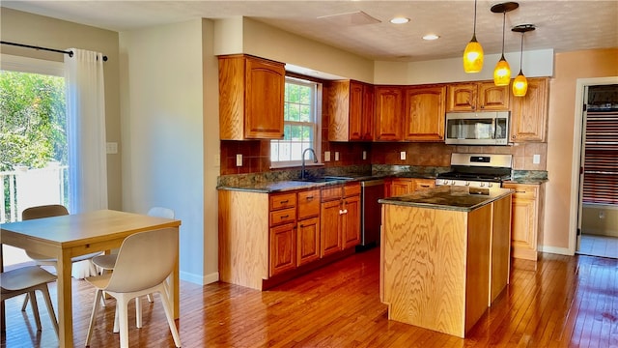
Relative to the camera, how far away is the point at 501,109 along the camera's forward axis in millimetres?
5449

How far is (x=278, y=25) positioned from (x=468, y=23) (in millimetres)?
1726

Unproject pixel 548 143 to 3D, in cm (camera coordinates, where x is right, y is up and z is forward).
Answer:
(289, 37, 538)

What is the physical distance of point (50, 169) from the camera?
420 cm

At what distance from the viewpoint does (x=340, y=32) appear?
442cm

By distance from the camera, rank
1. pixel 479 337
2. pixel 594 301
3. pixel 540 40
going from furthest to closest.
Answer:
1. pixel 540 40
2. pixel 594 301
3. pixel 479 337

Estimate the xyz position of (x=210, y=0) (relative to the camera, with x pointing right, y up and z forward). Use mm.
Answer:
(-752, 1329, 3434)

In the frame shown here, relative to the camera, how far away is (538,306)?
359 cm

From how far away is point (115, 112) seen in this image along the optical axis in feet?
15.0

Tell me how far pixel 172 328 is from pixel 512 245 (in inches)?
157

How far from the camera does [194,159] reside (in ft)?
13.3

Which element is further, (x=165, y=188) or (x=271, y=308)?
(x=165, y=188)

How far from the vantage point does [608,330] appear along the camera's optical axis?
3146mm

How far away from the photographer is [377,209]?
221 inches

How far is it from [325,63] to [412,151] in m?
2.09

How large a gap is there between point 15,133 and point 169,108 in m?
1.32

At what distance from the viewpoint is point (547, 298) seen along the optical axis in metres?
3.80

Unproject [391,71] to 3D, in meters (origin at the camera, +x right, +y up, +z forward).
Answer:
(1.12, 1.40, 6.09)

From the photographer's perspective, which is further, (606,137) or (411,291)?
(606,137)

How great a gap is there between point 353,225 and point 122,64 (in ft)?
9.95

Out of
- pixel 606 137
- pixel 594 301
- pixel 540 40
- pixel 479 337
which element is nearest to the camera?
pixel 479 337

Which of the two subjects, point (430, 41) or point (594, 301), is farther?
point (430, 41)

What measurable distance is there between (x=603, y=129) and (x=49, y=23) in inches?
289
